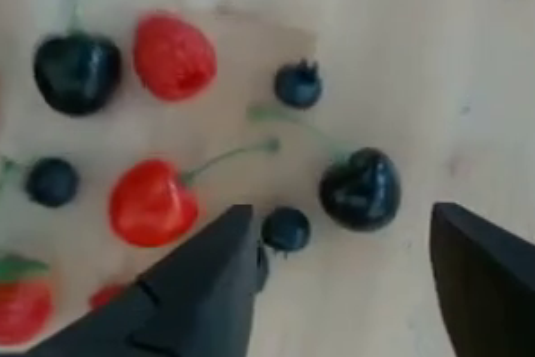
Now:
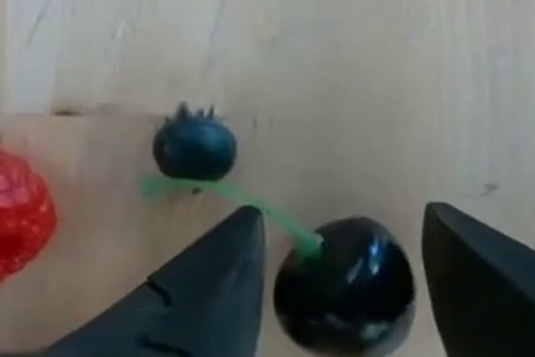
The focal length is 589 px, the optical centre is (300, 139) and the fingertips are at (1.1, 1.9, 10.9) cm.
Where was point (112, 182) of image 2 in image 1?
[245, 65]
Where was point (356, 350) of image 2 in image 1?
[359, 223]
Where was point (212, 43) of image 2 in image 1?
out of view
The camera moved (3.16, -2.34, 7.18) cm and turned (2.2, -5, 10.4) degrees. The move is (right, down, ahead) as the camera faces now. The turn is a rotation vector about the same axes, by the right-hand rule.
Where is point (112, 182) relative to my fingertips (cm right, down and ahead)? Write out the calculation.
Match in image 1: (245, 65)
Lens distortion: small
Without the rotation = (245, 65) rotated by (-2.2, 5, -10.4) degrees = (286, 94)
Shift in x = 286 - 112 = 174 px
Pixels from centre = 286 - 300 = -14 px
Depth = (focal length * move right - pixels from centre * move ahead) / shift = (589 * 3.16 - (-14) * 7.18) / 174 = (1861.24 - (-100.52)) / 174 = 1961.76 / 174 = 11.3 cm
Right of the camera = (x - centre x) * depth / focal length = (112 - 300) * 11.3 / 589 = -3.6 cm
Down from the camera = (y - centre y) * depth / focal length = (182 - 139) * 11.3 / 589 = 0.8 cm
From the fingertips = (right, down, depth) - fingertips = (-3.6, 0.8, 11.3) - (1.1, 1.9, 10.9) = (-4.7, -1.1, 0.4) cm
Would closing now pinch that exact spot? maybe
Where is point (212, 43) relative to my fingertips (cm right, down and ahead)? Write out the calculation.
Match in image 1: out of view, so can't triangulate
Estimated depth ≈ 11.6 cm
Right of the camera = (x - centre x) * depth / focal length = (212 - 300) * 11.6 / 589 = -1.7 cm
Down from the camera = (y - centre y) * depth / focal length = (43 - 139) * 11.6 / 589 = -1.9 cm
From the fingertips = (right, down, depth) - fingertips = (-1.7, -1.9, 11.6) - (1.1, 1.9, 10.9) = (-2.8, -3.8, 0.7) cm
Would closing now pinch that exact spot? no
